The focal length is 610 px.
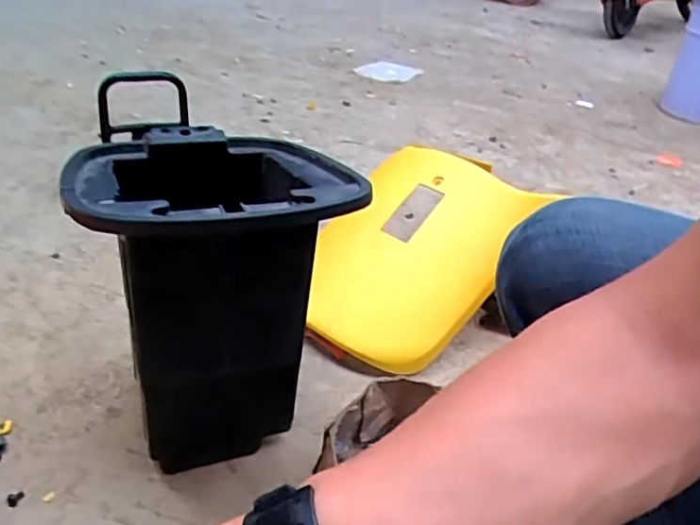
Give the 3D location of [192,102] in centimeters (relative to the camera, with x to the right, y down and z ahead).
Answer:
(-43.0, -43.6, 165.9)

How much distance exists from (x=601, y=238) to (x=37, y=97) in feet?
5.28

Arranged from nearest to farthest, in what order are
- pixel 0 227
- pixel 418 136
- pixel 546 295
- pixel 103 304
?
pixel 546 295
pixel 103 304
pixel 0 227
pixel 418 136

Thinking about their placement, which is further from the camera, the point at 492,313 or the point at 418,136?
the point at 418,136

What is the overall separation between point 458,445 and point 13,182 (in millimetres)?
1172

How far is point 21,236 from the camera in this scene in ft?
3.37

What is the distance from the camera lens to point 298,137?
63.92 inches

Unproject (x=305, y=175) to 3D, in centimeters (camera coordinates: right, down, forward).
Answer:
(-4.4, -8.8, 61.0)

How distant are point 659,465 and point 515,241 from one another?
179mm

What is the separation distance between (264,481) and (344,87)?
5.262ft

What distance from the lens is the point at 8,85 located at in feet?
5.18

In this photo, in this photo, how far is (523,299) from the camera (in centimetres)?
39.2

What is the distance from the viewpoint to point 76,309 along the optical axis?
0.90m

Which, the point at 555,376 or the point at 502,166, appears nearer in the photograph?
the point at 555,376

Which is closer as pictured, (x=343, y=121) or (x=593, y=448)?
(x=593, y=448)

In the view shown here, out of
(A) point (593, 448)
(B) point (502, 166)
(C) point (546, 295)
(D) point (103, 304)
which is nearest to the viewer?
(A) point (593, 448)

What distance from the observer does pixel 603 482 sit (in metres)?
0.26

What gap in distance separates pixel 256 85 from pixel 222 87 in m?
0.11

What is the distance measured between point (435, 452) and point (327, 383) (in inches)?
21.82

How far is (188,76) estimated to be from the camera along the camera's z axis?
195.3 cm

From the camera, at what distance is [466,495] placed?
0.26 metres

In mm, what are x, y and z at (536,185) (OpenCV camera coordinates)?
(455, -188, 1490)

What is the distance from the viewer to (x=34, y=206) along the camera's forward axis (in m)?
1.11
